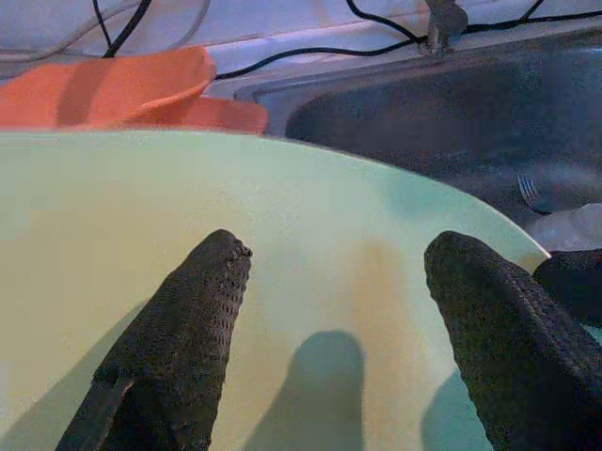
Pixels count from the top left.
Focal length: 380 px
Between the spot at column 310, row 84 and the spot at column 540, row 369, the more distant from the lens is the spot at column 310, row 84.
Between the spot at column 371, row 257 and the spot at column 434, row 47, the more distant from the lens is the spot at column 434, row 47.
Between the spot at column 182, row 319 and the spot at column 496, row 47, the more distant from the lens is the spot at column 496, row 47.
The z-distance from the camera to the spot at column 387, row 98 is 440 mm.
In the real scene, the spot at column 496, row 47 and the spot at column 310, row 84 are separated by 242 mm, point to point.
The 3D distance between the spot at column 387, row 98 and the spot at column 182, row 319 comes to 425 mm.
